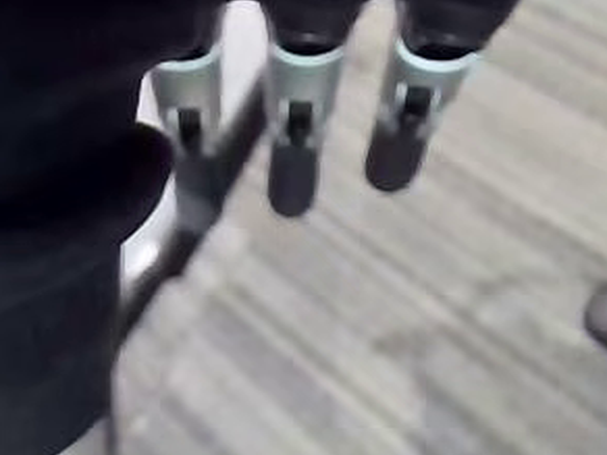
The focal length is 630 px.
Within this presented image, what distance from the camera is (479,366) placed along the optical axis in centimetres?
58.6

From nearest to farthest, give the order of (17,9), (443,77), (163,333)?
(17,9) < (443,77) < (163,333)

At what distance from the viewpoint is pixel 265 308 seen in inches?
26.92

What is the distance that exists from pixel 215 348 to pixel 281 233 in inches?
5.90

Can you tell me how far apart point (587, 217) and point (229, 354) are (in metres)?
0.384

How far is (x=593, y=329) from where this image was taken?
552 millimetres

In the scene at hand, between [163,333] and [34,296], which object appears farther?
[163,333]

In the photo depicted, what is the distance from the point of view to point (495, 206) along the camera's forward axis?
1.994ft

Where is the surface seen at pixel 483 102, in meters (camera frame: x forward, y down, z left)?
(0.630, -0.119, -0.172)

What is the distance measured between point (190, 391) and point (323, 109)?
62.2cm

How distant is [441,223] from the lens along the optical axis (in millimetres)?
624

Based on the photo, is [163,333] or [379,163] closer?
[379,163]

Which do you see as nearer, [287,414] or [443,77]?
[443,77]

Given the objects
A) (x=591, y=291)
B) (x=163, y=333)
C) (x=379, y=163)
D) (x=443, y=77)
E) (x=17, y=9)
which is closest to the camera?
(x=17, y=9)

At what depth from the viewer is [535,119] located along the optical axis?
0.608 metres

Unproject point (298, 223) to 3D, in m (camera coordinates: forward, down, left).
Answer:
(0.685, -0.005, 0.007)

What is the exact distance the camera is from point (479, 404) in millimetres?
580

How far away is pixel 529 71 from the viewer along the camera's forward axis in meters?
0.618

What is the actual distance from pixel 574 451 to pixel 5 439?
578 mm

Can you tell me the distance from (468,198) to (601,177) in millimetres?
114

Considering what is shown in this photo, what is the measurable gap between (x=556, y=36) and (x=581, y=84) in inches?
2.08

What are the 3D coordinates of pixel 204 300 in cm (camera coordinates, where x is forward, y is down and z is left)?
(71.4, 8.3, 11.5)

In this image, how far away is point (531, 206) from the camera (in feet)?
1.953
